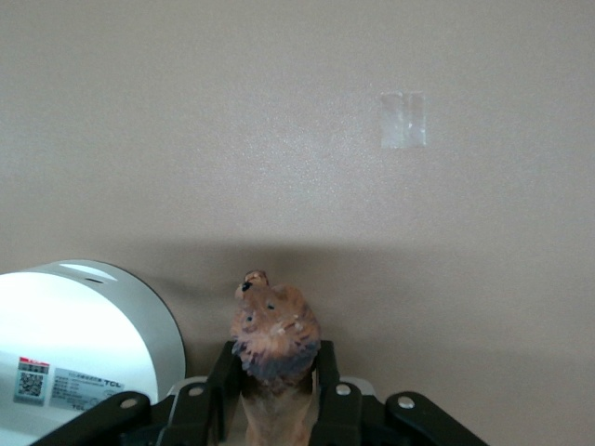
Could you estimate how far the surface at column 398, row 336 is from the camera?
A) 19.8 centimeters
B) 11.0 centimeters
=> A)
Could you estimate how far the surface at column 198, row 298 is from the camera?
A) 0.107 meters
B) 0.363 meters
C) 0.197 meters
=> C)
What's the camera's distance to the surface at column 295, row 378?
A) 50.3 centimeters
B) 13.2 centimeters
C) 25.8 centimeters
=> B)
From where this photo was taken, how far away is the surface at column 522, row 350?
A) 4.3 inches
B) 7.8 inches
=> B)
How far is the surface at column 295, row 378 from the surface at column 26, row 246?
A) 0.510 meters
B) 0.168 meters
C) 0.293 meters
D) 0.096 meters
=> B)
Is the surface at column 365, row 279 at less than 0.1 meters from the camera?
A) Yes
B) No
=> B)
